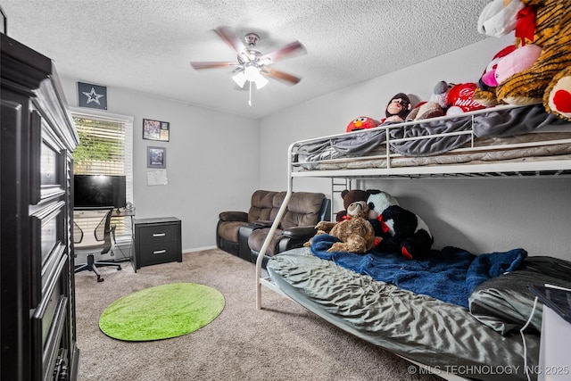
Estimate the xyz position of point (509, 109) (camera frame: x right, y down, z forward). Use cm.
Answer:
(106, -38, 118)

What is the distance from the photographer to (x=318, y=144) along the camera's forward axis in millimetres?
2170

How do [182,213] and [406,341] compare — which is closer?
[406,341]

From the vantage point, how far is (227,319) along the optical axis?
197 cm

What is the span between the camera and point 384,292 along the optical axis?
4.77 feet

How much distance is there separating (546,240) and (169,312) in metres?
3.04

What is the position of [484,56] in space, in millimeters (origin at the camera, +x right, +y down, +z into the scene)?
(1755, -1183, 2203)

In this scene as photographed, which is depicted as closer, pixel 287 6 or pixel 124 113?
pixel 287 6

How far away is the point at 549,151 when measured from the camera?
3.57 ft

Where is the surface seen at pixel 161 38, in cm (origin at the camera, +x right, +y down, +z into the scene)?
(-109, -133, 219)

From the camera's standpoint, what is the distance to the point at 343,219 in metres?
2.52

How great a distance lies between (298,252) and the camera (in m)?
2.20

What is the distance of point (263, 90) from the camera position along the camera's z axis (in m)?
3.40

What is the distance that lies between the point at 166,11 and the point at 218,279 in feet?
8.29

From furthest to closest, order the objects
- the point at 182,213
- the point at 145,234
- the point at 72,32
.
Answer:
the point at 182,213
the point at 145,234
the point at 72,32

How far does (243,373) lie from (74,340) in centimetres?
97

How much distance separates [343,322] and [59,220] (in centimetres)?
141

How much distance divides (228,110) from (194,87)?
102cm

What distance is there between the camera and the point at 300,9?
6.00 ft

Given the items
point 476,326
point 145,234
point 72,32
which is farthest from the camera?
point 145,234

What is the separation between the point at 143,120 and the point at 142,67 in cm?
102

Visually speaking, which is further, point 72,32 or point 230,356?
point 72,32

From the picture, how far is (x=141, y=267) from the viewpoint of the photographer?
3.17 metres
